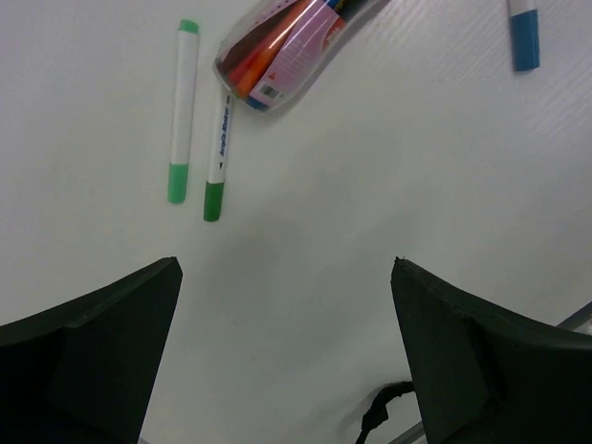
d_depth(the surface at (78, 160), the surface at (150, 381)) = 16.4 centimeters
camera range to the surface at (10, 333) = 7.7 centimeters
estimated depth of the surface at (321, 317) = 29.5 centimeters
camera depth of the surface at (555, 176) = 23.1 centimeters
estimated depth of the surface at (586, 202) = 23.3 centimeters
